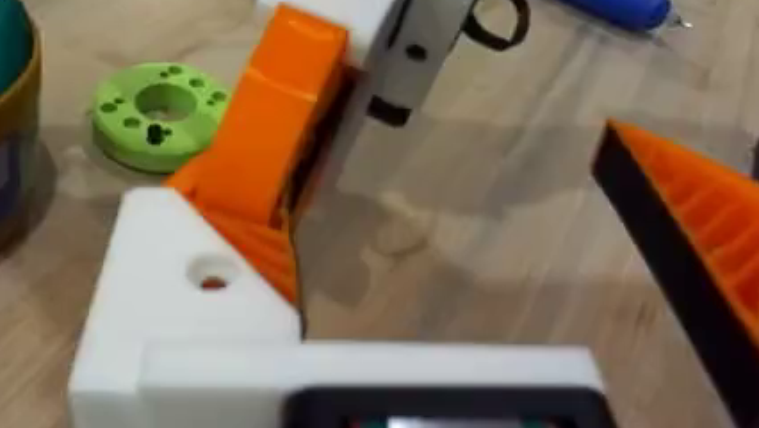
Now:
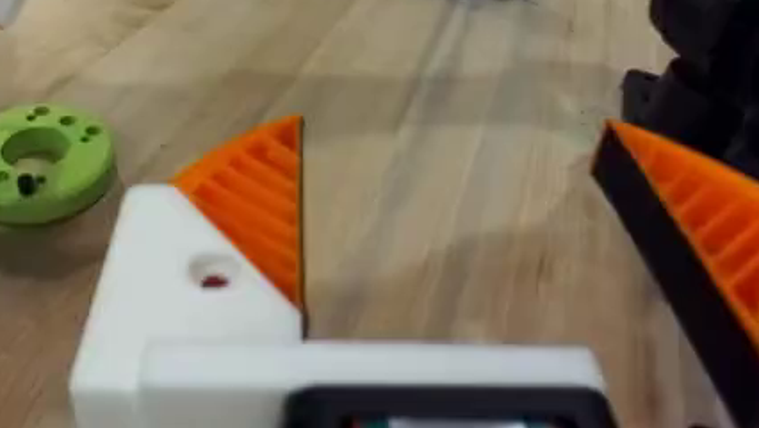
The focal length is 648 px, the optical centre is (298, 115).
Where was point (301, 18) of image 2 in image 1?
hidden
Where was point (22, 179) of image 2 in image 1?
[151, 128]
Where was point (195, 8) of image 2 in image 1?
out of view
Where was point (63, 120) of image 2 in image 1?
[192, 82]
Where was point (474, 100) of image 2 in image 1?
[592, 135]
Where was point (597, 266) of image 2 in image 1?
hidden
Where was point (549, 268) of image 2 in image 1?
[650, 317]
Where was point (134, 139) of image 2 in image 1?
hidden
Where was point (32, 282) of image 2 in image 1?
hidden
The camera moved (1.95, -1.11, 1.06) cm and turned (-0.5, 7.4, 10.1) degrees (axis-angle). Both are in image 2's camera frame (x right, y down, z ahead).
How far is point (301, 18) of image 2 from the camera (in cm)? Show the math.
Match in image 1: hidden, so can't triangulate
Estimated depth ≈ 57.4 cm
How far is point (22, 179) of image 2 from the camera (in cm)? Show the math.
Match in image 1: (151, 128)
Lens distortion: small
With the camera's turn undone = (151, 128) rotated by (0.5, -7.4, -10.1) degrees = (65, 157)
Shift in x = 65 - 22 = 43 px
Pixels from centre = 65 - 298 = -233 px
Depth = (focal length · move right - pixels from centre · move ahead) / shift = (648 · 1.95 - (-233) · 1.06) / 43 = (1263.6 - (-246.98)) / 43 = 1510.58 / 43 = 35.1 cm
